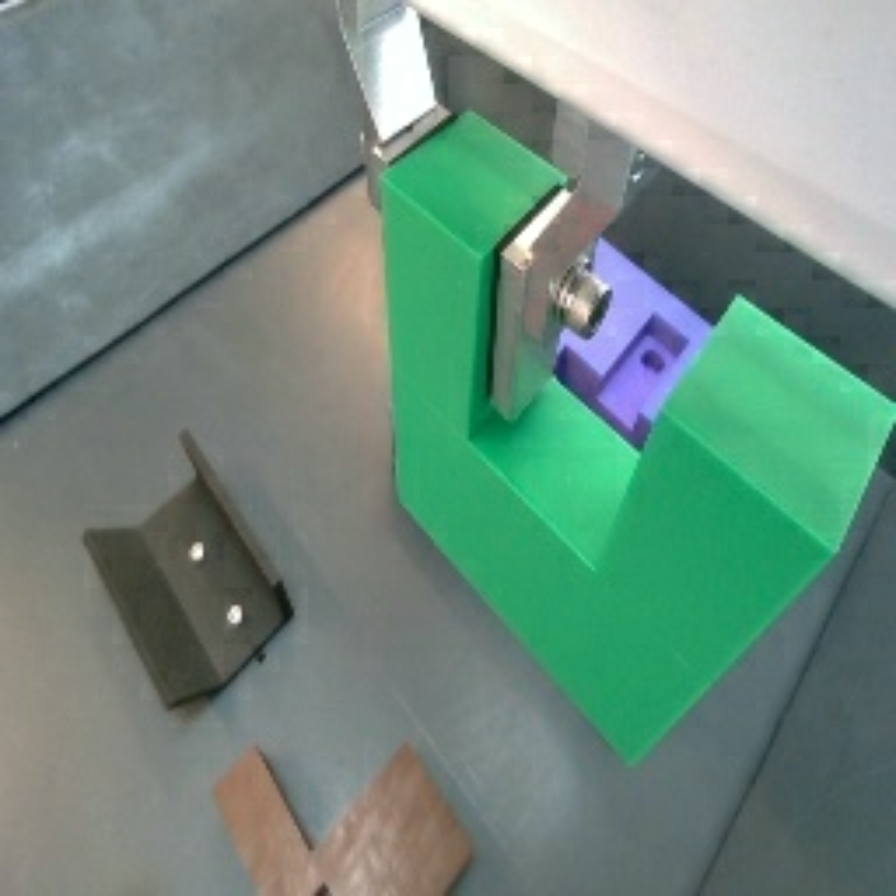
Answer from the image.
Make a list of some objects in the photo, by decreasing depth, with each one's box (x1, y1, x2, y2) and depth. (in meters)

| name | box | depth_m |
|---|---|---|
| purple plastic block | [556, 242, 710, 448] | 0.460 |
| black metal bracket | [84, 430, 294, 707] | 0.386 |
| brown wooden block | [214, 749, 322, 896] | 0.307 |
| brown wooden block | [315, 746, 472, 896] | 0.305 |

